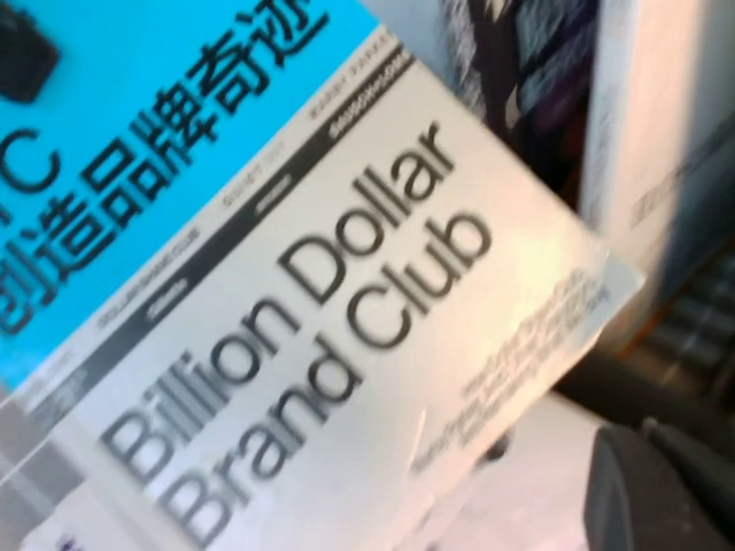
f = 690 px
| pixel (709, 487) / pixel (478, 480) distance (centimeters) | 24 |
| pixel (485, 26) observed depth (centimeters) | 29 |
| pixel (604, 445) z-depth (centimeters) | 11 |
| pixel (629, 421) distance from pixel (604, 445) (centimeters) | 24 |
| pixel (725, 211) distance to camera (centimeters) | 43 |
